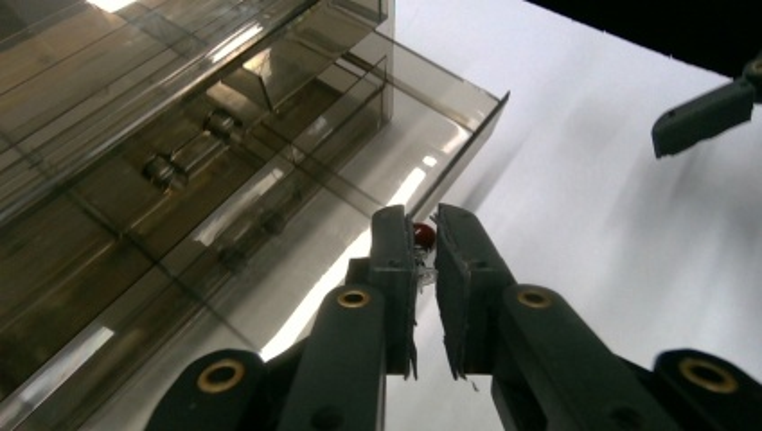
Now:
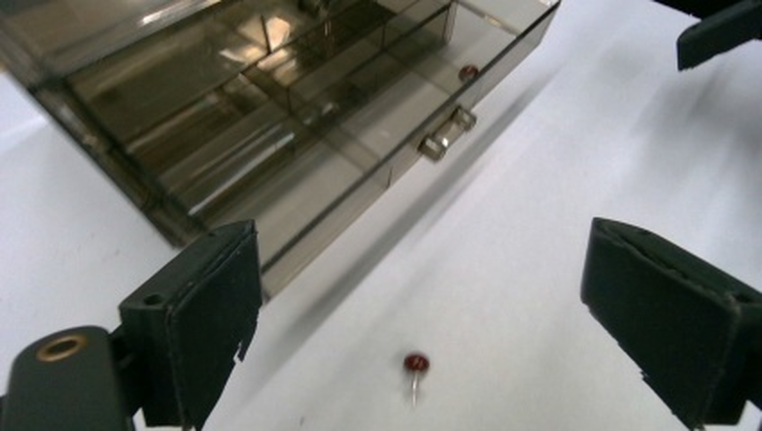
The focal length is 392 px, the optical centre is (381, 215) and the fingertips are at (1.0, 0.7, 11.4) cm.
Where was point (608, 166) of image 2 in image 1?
[581, 276]
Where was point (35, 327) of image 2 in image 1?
out of view
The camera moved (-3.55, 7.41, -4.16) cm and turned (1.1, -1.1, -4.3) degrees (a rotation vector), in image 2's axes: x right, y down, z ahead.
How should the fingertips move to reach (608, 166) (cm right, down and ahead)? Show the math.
Match in image 1: (581, 276)
Lens distortion: small
Without the rotation = (581, 276) rotated by (-1.1, 1.1, 4.3) degrees = (586, 300)
Parallax in y = 300 - 166 = 134 px
Pixels from centre = 300 - 215 = 85 px
Depth = (focal length * move down - pixels from centre * move ahead) / parallax = (392 * 7.41 - 85 * (-4.16)) / 134 = (2904.72 - (-353.6)) / 134 = 3258.32 / 134 = 24.3 cm
Right of the camera = (x - centre x) * depth / focal length = (608 - 381) * 24.3 / 392 = 14.1 cm
Down from the camera = (y - centre y) * depth / focal length = (166 - 215) * 24.3 / 392 = -3.0 cm
From the fingertips = (right, down, depth) - fingertips = (14.1, -3.0, 24.3) - (1.0, 0.7, 11.4) = (13.1, -3.7, 12.9) cm
Between the fingers? no
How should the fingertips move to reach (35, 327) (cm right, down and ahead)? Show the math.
Match in image 1: out of view, so can't triangulate
Depth by eye ≈ 17.7 cm
Right of the camera ≈ -15.8 cm
Down from the camera ≈ 5.1 cm
From the fingertips = (right, down, depth) - fingertips = (-15.8, 5.1, 17.7) - (1.0, 0.7, 11.4) = (-16.8, 4.4, 6.3) cm
Between the fingers? no
